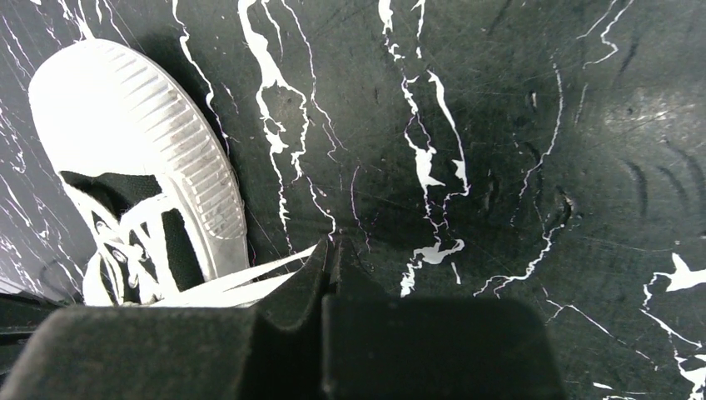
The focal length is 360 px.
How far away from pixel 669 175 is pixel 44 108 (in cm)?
22.4

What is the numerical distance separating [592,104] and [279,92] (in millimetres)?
105

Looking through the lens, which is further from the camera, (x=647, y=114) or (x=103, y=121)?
(x=103, y=121)

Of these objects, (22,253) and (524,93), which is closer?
(524,93)

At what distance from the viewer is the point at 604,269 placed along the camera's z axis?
12.0 centimetres

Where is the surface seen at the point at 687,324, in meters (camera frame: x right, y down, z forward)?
(0.109, 0.040, 0.117)

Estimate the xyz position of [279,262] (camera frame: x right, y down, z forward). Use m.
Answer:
(-0.040, 0.032, 0.195)

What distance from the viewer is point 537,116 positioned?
10.5 centimetres

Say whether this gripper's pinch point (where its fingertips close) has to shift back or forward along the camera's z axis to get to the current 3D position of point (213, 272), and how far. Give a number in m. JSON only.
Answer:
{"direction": "forward", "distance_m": 0.023}

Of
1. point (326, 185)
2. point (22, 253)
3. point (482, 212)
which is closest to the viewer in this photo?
point (482, 212)

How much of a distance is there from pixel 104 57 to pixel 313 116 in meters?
0.083

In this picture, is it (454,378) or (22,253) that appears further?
(22,253)

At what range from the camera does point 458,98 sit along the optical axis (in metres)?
0.112

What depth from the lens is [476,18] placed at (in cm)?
9.9

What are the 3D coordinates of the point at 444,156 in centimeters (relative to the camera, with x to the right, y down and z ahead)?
(3.1, -1.6, 12.4)

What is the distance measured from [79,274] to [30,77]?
8.87 inches

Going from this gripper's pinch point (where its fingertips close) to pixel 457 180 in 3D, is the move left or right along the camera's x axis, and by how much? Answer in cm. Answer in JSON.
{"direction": "right", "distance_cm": 4.4}

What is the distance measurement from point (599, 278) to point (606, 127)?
0.054 metres

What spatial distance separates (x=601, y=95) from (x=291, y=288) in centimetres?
9.6

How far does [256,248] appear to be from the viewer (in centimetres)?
20.1

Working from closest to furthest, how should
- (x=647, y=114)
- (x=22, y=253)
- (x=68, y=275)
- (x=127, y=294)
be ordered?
1. (x=647, y=114)
2. (x=127, y=294)
3. (x=68, y=275)
4. (x=22, y=253)

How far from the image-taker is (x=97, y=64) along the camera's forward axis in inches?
5.30

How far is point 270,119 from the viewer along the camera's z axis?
150 mm

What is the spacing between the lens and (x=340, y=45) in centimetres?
12.0

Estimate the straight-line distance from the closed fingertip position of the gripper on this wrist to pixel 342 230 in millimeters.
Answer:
16

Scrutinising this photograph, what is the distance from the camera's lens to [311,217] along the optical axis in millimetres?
168

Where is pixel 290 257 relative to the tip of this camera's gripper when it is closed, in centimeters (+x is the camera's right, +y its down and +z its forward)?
(-2.5, 1.1, 4.2)
